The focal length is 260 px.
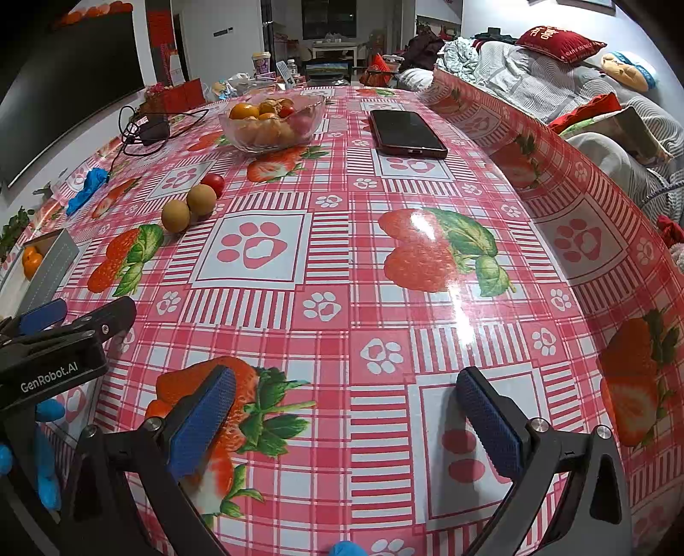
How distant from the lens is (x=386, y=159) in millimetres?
236

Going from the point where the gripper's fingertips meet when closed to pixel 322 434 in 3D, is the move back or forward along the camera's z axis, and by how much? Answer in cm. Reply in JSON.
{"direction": "back", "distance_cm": 3.2}

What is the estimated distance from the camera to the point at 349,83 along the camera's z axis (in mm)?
661

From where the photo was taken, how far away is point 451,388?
0.107 metres

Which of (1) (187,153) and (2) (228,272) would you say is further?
(1) (187,153)

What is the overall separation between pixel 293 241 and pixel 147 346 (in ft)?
0.366

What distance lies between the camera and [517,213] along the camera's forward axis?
18.5 cm

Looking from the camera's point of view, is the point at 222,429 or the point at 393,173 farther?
the point at 393,173

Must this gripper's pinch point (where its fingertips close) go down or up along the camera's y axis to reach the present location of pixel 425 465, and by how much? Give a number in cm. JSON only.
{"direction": "down", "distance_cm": 3.4}

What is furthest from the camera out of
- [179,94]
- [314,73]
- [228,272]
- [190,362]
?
[179,94]

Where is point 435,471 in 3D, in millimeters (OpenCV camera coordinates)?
(37, 73, 86)

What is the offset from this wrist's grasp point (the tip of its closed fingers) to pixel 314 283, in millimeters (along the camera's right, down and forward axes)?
(-18, -41, 14)

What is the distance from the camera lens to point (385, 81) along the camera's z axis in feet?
5.609

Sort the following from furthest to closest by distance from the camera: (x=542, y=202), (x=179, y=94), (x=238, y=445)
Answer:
(x=179, y=94) > (x=542, y=202) > (x=238, y=445)

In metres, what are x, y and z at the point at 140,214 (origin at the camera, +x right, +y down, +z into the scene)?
(-0.207, -0.078, 0.198)

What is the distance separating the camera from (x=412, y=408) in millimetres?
103

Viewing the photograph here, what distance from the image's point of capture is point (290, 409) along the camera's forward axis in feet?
0.339

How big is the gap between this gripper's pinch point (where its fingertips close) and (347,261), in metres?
0.059

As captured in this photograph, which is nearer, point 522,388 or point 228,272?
point 522,388

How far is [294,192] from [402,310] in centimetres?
13.1

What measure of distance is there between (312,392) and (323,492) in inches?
1.75

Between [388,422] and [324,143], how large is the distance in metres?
0.273

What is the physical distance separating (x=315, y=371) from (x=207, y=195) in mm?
153

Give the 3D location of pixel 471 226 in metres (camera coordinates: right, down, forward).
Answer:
(0.091, -0.047, 0.172)

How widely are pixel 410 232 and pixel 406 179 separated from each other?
73 mm

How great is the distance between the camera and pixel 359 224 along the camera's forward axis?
0.172 metres

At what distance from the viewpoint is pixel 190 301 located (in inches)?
5.32
